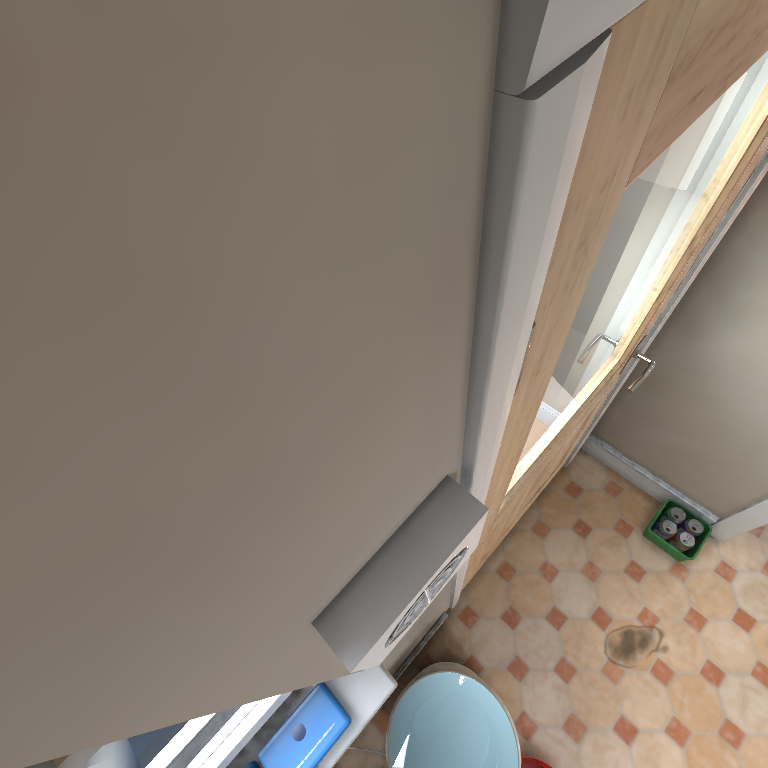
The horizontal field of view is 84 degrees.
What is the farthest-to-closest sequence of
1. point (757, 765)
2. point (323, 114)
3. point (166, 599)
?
point (757, 765) > point (166, 599) > point (323, 114)

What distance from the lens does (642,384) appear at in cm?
155.7

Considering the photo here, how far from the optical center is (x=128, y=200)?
0.076 meters

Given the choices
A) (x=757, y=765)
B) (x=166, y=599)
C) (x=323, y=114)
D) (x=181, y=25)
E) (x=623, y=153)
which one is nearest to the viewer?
(x=181, y=25)

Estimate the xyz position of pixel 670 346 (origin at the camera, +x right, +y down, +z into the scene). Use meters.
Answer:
(0.910, -0.119, 1.361)

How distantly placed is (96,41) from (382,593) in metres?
0.347

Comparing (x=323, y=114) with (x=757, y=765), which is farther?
(x=757, y=765)

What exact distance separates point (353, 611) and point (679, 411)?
1599mm

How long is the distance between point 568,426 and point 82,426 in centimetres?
113.9

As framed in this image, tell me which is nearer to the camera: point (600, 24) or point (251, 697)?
point (600, 24)

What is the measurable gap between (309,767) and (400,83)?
937 mm

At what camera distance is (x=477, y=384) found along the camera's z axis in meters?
0.266

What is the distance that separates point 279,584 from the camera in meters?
0.234

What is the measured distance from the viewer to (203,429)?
122mm

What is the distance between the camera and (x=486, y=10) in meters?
0.110

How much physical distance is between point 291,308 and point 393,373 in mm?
77

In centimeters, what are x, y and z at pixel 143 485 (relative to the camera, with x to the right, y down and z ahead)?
(-6.6, 2.8, 11.8)

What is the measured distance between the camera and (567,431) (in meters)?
1.096

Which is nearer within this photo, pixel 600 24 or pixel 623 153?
pixel 600 24

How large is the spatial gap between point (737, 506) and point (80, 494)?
2.124 metres

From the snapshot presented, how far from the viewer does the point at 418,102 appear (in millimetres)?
111

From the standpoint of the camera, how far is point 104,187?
0.072 metres

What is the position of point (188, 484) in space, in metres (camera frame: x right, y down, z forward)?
(-0.060, 0.031, 0.131)
